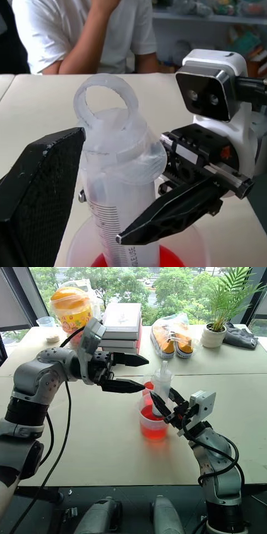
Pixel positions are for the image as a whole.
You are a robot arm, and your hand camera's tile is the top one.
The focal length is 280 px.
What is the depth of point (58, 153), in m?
0.079
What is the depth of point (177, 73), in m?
0.200
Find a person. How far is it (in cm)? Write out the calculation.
Pixel: (88, 10)
Endpoints: (13, 10), (152, 10)
Size in pixels = 152 - 13 = 139 px
Real size ~ 44.2 cm
Depth = focal length * real size / size in pixels = 280 * 44.2 / 139 = 89.0 cm
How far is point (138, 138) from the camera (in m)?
0.146
